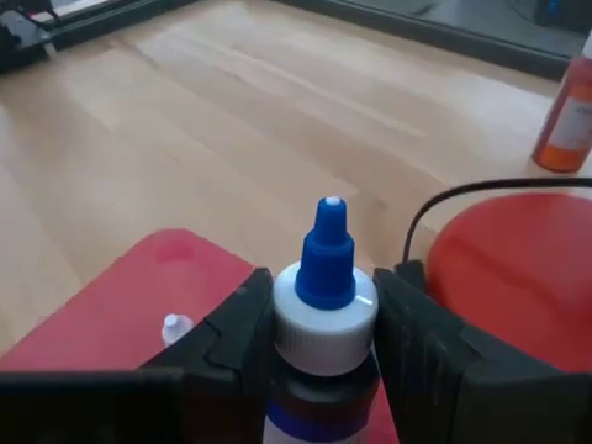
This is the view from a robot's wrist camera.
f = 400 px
Estimate the camera's range to the small food coloring bottle near (323, 308).
Answer: 9.2 centimetres
In three-dimensional space, how far apart are the small food coloring bottle near (323, 308) and the spot at pixel (30, 159)?
Answer: 37.5 centimetres
Give the 3D distance separating the spot at pixel (508, 135) and the spot at pixel (15, 130).
Answer: 46.8 centimetres
Tell me the distance from the viewpoint to the spot at pixel (389, 289).
Answer: 8.8 centimetres
Which lies at the greater depth: the spot at pixel (80, 221) or the spot at pixel (30, 159)?
Answer: The spot at pixel (30, 159)
What's the extra depth of the spot at pixel (15, 130) beyond the spot at pixel (508, 135)?
Answer: 6.9 centimetres
Depth of the spot at pixel (518, 280) from the viewer?
Answer: 19.8 centimetres
